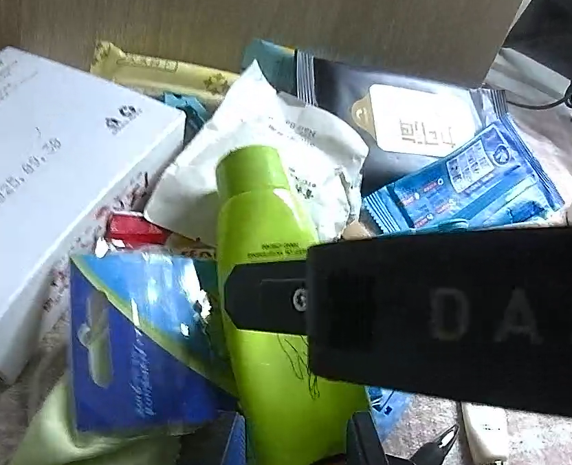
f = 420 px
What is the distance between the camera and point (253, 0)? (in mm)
Point (253, 0) sits about 196 millimeters away.
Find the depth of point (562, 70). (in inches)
I'd estimate 16.1 inches.
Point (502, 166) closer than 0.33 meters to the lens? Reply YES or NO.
YES
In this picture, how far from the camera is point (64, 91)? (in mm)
Maybe 152 millimeters.
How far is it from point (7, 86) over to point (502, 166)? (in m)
Best guess: 0.254 meters.
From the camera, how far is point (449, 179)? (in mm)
Looks like 209 millimeters.
